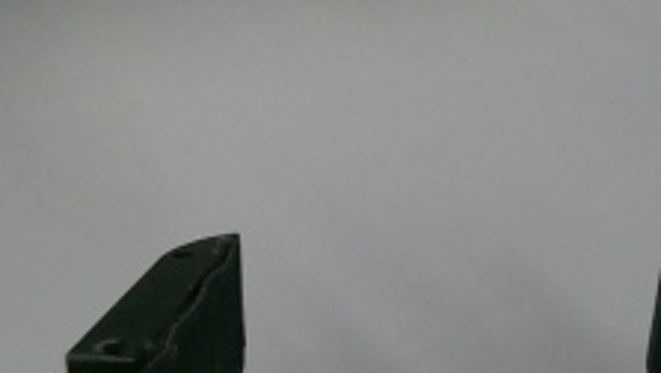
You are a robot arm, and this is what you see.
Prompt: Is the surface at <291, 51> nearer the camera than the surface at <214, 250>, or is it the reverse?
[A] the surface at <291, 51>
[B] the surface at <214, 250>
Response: B

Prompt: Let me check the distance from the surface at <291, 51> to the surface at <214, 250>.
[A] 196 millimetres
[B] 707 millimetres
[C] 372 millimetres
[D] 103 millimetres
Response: A

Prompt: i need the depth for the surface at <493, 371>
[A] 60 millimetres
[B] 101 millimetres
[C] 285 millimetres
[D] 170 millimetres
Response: D

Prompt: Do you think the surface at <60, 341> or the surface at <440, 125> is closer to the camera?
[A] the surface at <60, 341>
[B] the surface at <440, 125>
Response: A

